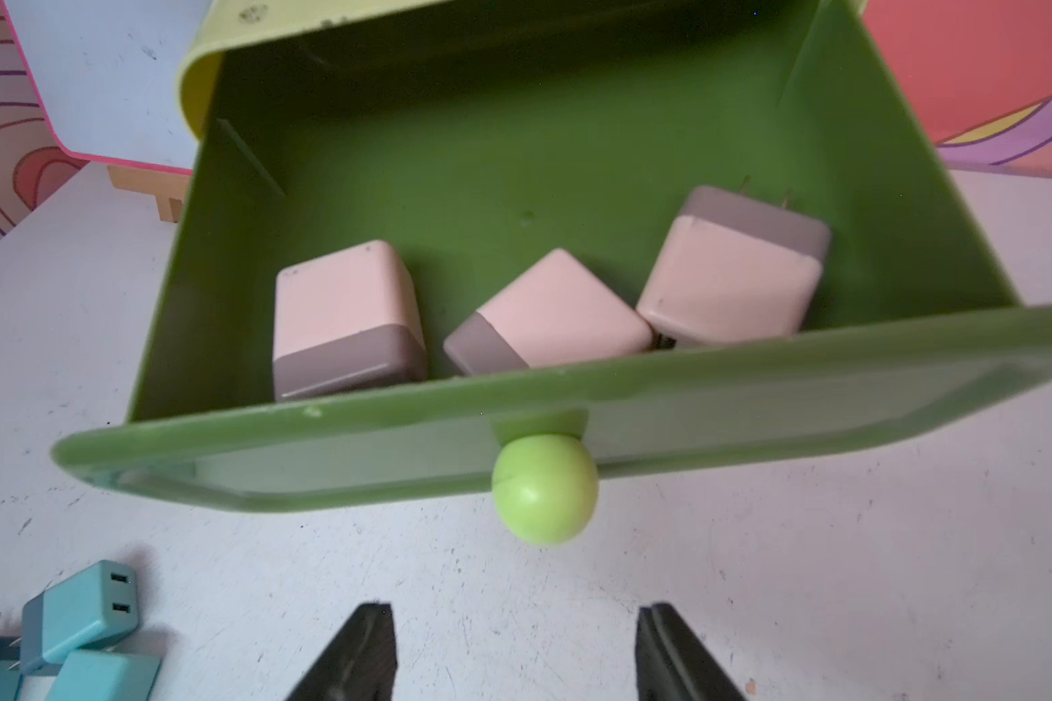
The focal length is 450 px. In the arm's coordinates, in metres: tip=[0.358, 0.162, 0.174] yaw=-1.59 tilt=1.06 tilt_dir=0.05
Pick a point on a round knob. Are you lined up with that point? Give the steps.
Round knob: pixel (545, 487)
Where the gripper would land, going straight down: (565, 671)
Error right in the picture: about 0.005 m, ignoring height (the point only appears left of the landing spot because of the viewpoint)
Error up in the picture: about 0.021 m
Picture right, in the arm's axes = (cos(yaw), sin(yaw)) = (cos(-1.59), sin(-1.59)) = (-0.019, -1.000)
Picture up, in the arm's axes = (-sin(yaw), cos(yaw)) = (1.000, -0.019)
Move = error right * picture right + error up * picture up = 0.005 * (-0.019, -1.000) + 0.021 * (1.000, -0.019) = (0.021, -0.005) m
Target = tip + move = (0.358, 0.162) + (0.021, -0.005) = (0.379, 0.157) m
Length of the move = sqrt(0.021^2 + (-0.005)^2) = 0.022 m
Lined up (within 0.02 m)? 0.022 >= 0.02, so no
